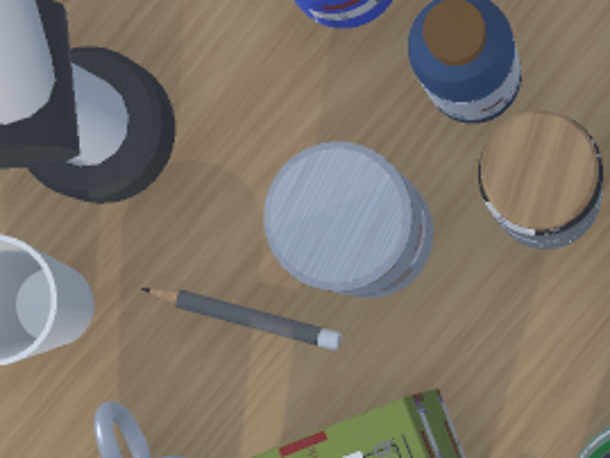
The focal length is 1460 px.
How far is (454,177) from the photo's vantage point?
32.33 inches

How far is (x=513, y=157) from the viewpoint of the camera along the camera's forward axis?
2.278 ft

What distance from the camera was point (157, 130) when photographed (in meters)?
0.823

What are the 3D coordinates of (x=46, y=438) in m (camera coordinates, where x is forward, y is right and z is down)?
(0.855, -0.149, 0.121)

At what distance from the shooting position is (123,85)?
82.6cm

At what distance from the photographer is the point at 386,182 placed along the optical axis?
0.717m

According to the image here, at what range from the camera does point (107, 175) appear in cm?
82.4

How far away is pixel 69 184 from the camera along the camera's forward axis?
827 millimetres

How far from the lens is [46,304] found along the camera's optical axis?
857 millimetres

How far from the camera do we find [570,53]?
2.672ft
